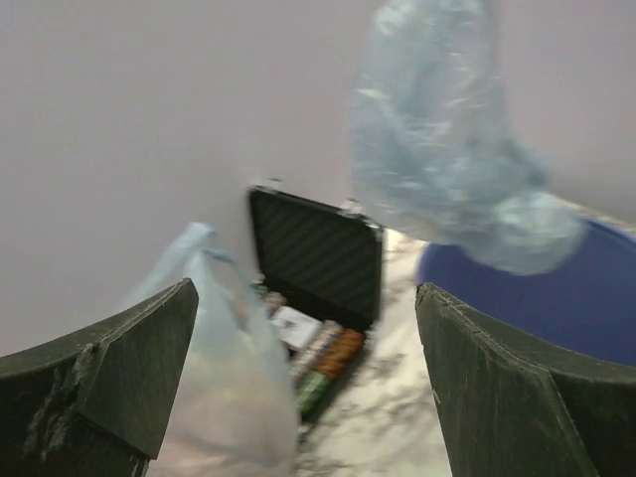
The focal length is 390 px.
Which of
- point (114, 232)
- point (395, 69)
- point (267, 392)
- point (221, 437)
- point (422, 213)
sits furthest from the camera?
point (114, 232)

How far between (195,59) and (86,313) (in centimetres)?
48.1

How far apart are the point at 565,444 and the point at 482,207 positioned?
257mm

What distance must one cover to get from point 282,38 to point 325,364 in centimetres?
54.9

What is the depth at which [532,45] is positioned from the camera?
0.854m

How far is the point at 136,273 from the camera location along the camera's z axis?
0.712m

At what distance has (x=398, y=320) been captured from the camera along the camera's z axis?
28.77 inches

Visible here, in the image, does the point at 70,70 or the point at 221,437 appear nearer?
the point at 221,437

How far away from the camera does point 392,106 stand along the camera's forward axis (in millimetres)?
283

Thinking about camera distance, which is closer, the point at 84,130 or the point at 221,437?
the point at 221,437

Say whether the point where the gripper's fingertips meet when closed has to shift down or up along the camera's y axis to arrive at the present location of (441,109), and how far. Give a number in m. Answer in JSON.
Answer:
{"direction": "up", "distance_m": 0.115}

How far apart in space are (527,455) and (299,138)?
28.95 inches

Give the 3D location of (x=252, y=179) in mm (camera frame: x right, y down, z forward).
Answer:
(-130, -123, 748)

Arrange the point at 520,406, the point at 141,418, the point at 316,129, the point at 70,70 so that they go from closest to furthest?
the point at 520,406 → the point at 141,418 → the point at 70,70 → the point at 316,129

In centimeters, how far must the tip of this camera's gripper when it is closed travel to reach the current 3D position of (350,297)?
55.8

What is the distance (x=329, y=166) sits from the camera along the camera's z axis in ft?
2.720

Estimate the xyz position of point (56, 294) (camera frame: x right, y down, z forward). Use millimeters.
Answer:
(-447, 87, 650)

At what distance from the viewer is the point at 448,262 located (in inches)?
19.45

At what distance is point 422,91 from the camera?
0.910 feet

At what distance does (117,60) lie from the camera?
54.2 cm

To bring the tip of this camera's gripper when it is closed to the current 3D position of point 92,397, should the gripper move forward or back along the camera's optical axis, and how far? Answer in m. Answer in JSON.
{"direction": "back", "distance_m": 0.066}

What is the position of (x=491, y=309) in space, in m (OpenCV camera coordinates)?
(0.257, 0.100, 0.583)

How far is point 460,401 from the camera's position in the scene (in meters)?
0.104

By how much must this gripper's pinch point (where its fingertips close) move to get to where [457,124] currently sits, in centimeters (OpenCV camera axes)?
(10.5, -10.4, 13.0)

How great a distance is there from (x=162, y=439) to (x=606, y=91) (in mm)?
968

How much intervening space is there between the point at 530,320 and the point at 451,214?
0.371 meters

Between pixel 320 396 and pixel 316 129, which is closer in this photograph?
pixel 320 396
